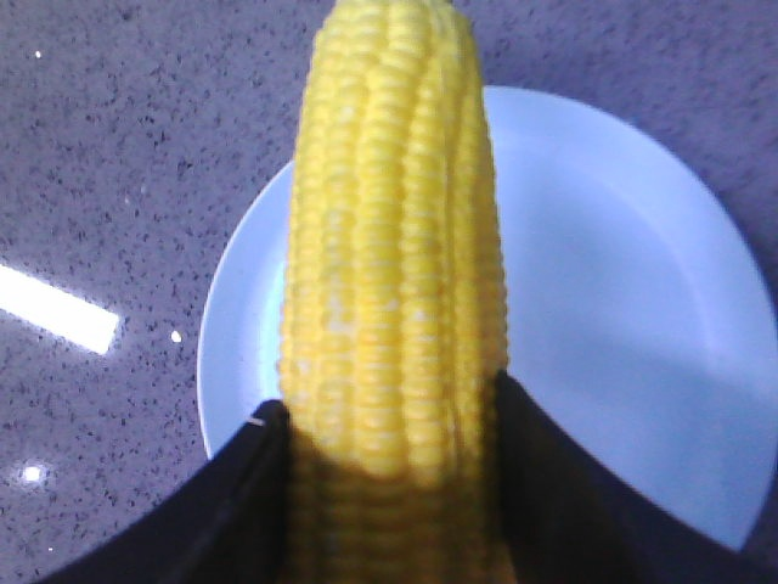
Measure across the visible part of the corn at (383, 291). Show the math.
True size ≈ 4.3 cm
Edges: (285, 292), (504, 291)
Size in pixels = √((504 − 285)² + (292 − 291)²) = 219 px
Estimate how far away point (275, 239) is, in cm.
22.9
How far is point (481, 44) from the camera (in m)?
0.23
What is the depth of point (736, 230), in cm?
17.3
